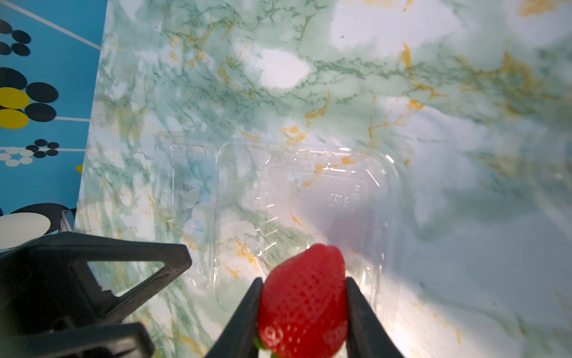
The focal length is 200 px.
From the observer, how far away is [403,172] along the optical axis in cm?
9.8

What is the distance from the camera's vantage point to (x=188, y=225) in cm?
17.9

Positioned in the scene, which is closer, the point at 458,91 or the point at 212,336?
the point at 458,91

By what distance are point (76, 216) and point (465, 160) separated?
0.531 metres

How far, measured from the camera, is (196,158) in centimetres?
17.1

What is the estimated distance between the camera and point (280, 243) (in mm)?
134

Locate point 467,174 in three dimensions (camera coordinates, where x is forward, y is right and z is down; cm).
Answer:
(8.7, 7.4, 0.0)

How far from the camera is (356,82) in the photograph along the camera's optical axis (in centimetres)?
10.7

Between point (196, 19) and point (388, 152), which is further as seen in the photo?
point (196, 19)

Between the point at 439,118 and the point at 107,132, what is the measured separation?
0.361 m

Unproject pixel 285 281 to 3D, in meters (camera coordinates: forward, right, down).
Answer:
(0.081, -0.005, 0.040)

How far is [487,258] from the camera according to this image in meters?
0.085

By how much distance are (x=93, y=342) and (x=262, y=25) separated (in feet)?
0.547

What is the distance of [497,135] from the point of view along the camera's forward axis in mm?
82

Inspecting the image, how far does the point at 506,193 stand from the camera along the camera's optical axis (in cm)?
8.1

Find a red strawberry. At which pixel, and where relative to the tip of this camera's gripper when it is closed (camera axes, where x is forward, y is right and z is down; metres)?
(303, 304), offset (-0.020, 0.002, -0.006)

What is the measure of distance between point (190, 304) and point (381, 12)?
25.5 cm

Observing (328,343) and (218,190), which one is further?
(218,190)
